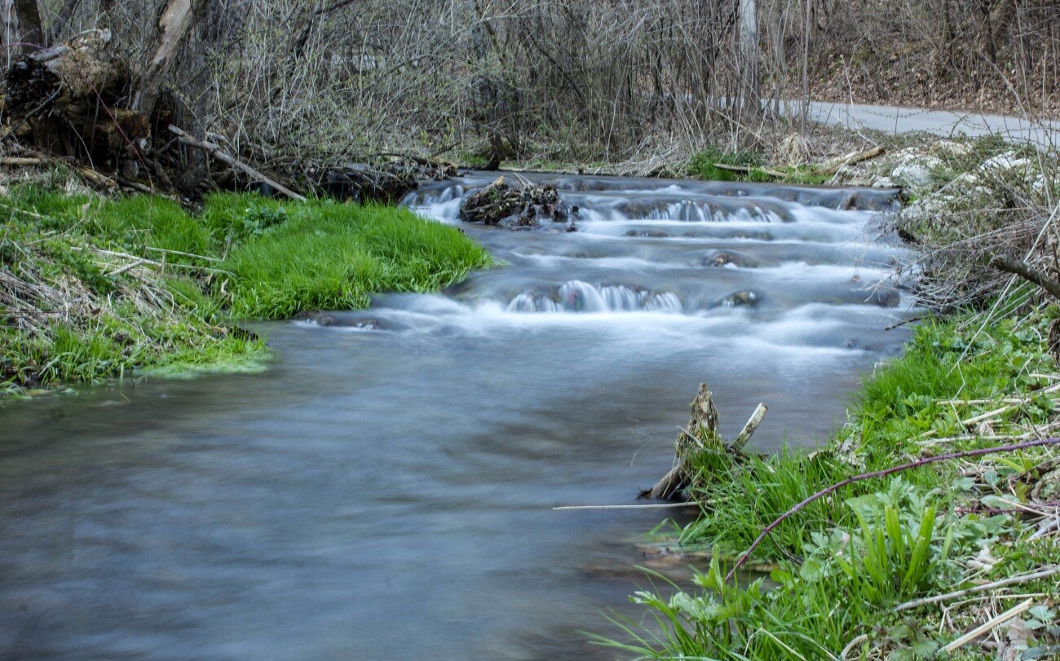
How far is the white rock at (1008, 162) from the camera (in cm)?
695.3
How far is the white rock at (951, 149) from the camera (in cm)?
763.7
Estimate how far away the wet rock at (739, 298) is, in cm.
923.4
